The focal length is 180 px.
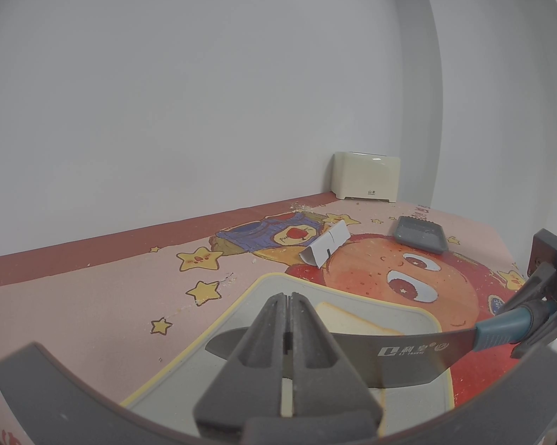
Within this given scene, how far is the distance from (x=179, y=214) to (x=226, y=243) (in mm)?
150

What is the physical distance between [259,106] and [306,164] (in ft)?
0.789

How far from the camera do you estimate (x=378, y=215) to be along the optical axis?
0.457 m

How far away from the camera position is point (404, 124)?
1.092m

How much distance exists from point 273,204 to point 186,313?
37.6 centimetres

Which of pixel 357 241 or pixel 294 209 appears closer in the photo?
pixel 357 241

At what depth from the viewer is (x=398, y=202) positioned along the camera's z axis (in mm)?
596

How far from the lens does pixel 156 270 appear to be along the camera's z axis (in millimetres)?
210

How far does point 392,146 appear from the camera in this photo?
3.387 ft

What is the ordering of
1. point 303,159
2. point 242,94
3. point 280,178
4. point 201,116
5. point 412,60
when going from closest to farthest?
point 201,116 < point 242,94 < point 280,178 < point 303,159 < point 412,60

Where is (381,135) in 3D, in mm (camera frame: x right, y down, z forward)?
(576, -480, 875)

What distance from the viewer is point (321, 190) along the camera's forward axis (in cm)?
66.0

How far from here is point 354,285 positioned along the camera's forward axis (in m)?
0.207

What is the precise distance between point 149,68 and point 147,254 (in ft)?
1.072

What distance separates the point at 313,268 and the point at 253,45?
1.645 ft

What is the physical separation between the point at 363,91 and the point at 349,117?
194mm

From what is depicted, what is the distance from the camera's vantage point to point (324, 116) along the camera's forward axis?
55.5 cm

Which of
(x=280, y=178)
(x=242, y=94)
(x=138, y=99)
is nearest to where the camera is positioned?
(x=138, y=99)

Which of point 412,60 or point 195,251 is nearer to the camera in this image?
point 195,251

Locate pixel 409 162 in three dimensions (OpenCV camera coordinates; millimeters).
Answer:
(991, -433, 1162)

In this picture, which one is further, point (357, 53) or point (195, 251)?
point (357, 53)

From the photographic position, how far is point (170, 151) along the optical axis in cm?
30.9

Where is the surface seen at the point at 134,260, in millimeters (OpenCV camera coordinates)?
(-201, 58, 220)
